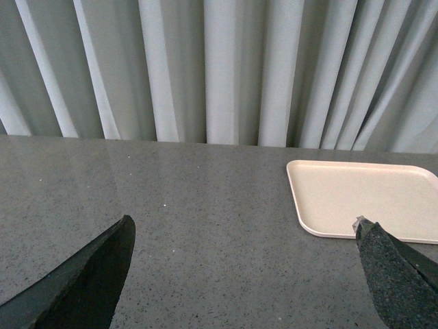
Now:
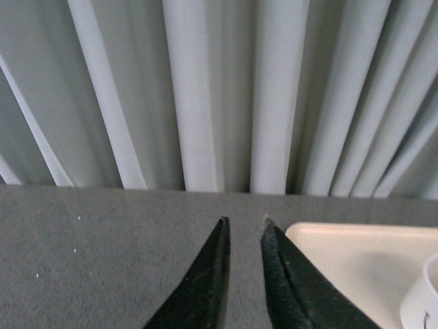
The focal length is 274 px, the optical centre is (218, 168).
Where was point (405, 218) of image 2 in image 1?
[375, 161]
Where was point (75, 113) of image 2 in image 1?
[129, 77]
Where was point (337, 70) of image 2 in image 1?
[325, 46]
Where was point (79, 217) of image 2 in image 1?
[129, 157]
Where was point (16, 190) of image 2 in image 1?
[76, 141]
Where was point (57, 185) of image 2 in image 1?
[106, 138]
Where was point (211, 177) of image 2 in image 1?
[230, 130]
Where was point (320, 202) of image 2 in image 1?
[313, 151]
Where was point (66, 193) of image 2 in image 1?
[115, 143]
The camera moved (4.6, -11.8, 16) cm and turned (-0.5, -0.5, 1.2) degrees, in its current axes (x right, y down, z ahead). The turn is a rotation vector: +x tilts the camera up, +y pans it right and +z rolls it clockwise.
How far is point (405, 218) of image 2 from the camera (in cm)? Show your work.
Match in image 1: (375, 161)
Lens distortion: small
Without the rotation = (375, 161) rotated by (0.5, 0.5, -1.2) degrees = (378, 155)
Shift in y = 155 − 218 = -63 px
Pixels from centre = 155 − 168 = -13 px
Depth = (focal length × move down − pixels from centre × move ahead) / shift = (274 × (-11.8) − (-13) × 16) / (-63) = (-3233.2 − (-208)) / (-63) = -3025.2 / (-63) = 48.0 cm
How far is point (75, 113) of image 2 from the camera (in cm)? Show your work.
Match in image 1: (129, 77)
Lens distortion: small
Without the rotation = (129, 77) rotated by (0.5, 0.5, -1.2) degrees = (129, 76)
Shift in x = 129 − 75 = 54 px
Pixels from centre = 129 − 218 = -89 px
Depth = (focal length × move right − pixels from centre × move ahead) / shift = (274 × 4.6 − (-89) × 16) / 54 = (1260.4 − (-1424)) / 54 = 2684.4 / 54 = 49.7 cm
